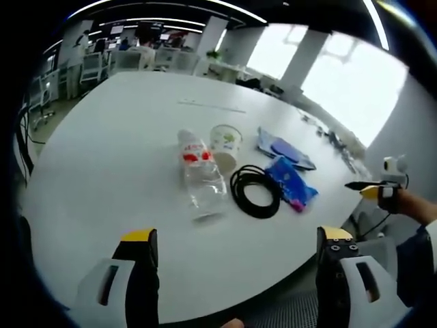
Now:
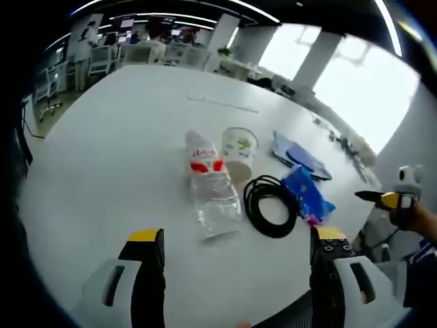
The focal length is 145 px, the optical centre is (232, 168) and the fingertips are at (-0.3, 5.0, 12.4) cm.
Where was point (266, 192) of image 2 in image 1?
[251, 180]
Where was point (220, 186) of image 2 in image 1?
[209, 172]
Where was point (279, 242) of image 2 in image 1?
[265, 223]
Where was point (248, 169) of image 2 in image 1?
[232, 160]
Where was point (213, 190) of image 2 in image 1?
[204, 175]
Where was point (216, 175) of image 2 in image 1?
[205, 163]
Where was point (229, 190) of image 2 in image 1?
[216, 175]
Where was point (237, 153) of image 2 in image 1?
[222, 146]
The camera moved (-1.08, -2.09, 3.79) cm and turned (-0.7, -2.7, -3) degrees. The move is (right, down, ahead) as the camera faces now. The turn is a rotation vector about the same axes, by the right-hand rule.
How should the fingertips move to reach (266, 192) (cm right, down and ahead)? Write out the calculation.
Match in image 1: (251, 180)
Lens distortion: small
Corrected for the turn = (251, 180) rotated by (0.7, 2.7, 3) degrees = (257, 179)
Parallax in y = 179 - 192 = -13 px
Pixels from centre = 179 - 168 = 11 px
Depth = (focal length * move down - pixels from centre * move ahead) / parallax = (145 * (-2.09) - 11 * 3.79) / (-13) = (-303.05 - 41.69) / (-13) = -344.74 / (-13) = 26.5 cm
Right of the camera ≈ 6.4 cm
Down from the camera ≈ 4.5 cm
From the fingertips = (right, down, depth) - fingertips = (6.4, 4.5, 26.5) - (-0.3, 5.0, 12.4) = (6.7, -0.5, 14.1) cm
If I closed now, would that point be between the fingertips? no
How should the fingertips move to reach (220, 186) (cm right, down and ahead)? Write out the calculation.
Match in image 1: (209, 172)
Lens distortion: small
Corrected for the turn = (209, 172) rotated by (0.7, 2.7, 3) degrees = (216, 169)
Parallax in y = 169 - 186 = -17 px
Pixels from centre = 169 - 168 = 1 px
Depth = (focal length * move down - pixels from centre * move ahead) / parallax = (145 * (-2.09) - 1 * 3.79) / (-17) = (-303.05 - 3.79) / (-17) = -306.84 / (-17) = 18.0 cm
Right of the camera = (x - centre x) * depth / focal length = (220 - 232) * 18.0 / 145 = -1.5 cm
Down from the camera = (y - centre y) * depth / focal length = (186 - 168) * 18.0 / 145 = 2.2 cm
From the fingertips = (right, down, depth) - fingertips = (-1.5, 2.2, 18.0) - (-0.3, 5.0, 12.4) = (-1.2, -2.8, 5.6) cm
If I closed now, would that point be between the fingertips? no
